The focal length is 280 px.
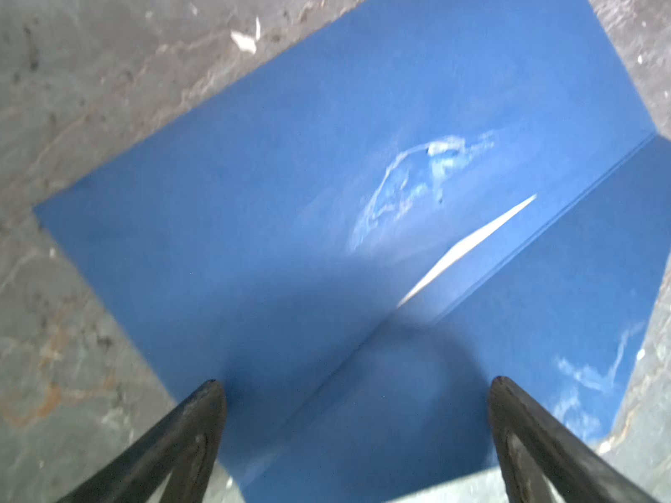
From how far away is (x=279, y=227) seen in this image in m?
0.103

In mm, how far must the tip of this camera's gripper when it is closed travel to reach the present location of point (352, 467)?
26

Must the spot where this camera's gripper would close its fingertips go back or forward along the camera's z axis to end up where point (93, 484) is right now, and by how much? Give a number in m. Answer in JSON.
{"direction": "back", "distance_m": 0.034}

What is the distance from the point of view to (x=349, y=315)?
4.12 inches

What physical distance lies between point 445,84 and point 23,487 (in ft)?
0.629

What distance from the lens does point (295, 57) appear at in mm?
102

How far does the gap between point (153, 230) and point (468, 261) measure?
0.376 ft

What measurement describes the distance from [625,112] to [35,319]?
238 mm

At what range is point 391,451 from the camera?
0.103m

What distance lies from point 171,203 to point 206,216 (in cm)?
1.2

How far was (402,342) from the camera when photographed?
0.347 ft

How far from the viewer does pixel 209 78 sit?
0.331 feet

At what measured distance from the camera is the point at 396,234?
106 millimetres

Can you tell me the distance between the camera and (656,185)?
0.114 meters

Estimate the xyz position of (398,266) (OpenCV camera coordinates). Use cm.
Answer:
(2.4, 0.5, 10.6)

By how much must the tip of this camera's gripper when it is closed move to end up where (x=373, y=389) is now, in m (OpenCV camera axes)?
(0.007, 0.000, 0.008)

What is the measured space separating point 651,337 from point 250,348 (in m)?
0.172

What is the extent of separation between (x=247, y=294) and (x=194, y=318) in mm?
19

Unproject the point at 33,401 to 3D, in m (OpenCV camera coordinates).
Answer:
(-0.094, 0.044, 0.099)

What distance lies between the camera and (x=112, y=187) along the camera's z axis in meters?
0.099

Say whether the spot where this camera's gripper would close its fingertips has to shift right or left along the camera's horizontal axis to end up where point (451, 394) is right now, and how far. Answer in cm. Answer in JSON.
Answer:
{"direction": "right", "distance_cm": 3.7}

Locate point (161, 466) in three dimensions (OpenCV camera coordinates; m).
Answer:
(-0.040, 0.047, 0.072)
